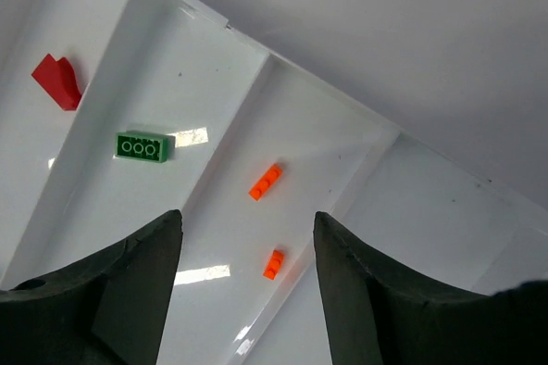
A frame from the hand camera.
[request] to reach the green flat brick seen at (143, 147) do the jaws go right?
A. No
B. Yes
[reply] A
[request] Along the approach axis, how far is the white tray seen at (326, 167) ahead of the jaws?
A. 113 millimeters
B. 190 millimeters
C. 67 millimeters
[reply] C
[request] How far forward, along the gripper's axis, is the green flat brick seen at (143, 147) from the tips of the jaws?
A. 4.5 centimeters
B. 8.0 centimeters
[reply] B
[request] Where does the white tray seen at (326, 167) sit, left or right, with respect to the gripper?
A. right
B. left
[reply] A
